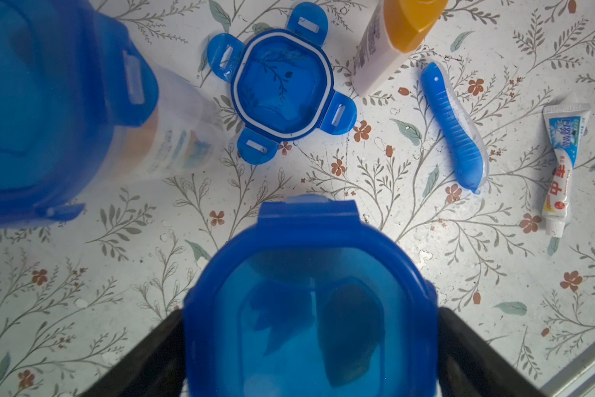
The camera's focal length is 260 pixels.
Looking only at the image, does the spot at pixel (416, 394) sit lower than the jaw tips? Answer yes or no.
Yes.

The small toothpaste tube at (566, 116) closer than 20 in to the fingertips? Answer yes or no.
Yes.

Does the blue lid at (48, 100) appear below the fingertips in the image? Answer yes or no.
No.

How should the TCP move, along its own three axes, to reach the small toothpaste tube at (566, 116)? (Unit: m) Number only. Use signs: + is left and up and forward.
(-0.210, 0.031, 0.153)

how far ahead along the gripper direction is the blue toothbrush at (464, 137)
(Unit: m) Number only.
0.143

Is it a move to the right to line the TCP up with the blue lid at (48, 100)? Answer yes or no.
No.

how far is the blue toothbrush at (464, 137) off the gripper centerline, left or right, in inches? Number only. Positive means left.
-4.8

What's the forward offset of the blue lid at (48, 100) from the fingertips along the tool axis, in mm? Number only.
19

